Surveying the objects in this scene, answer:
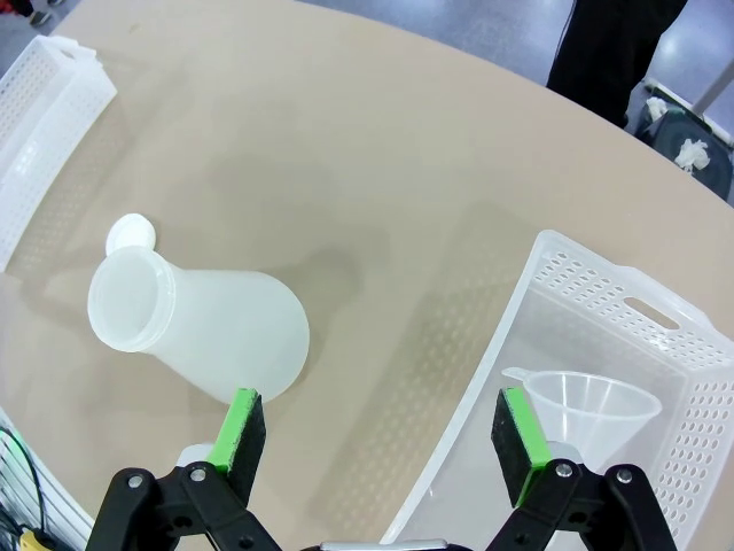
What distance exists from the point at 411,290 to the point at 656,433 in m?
0.250

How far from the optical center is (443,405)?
0.302m

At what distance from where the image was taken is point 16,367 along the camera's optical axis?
0.344 meters

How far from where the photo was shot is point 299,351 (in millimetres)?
307

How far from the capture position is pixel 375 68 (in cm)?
38.1

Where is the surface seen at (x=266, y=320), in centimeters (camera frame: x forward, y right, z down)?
(26.0, -6.5, 2.5)

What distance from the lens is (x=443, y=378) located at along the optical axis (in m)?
0.307

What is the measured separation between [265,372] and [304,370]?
0.161 ft

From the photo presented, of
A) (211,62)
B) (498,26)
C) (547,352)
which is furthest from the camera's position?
(498,26)

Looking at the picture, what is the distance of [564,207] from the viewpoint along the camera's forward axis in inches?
13.04

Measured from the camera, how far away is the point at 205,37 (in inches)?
16.48

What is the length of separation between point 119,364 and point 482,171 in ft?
1.217

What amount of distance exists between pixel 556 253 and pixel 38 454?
0.529m

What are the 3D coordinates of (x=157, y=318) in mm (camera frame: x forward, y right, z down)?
(162, -90, 16)

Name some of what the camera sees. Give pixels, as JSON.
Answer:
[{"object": "clear funnel", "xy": [591, 403]}]

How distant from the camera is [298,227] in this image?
1.134 feet

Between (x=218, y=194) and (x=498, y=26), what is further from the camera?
(x=498, y=26)

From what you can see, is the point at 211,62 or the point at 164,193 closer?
the point at 164,193
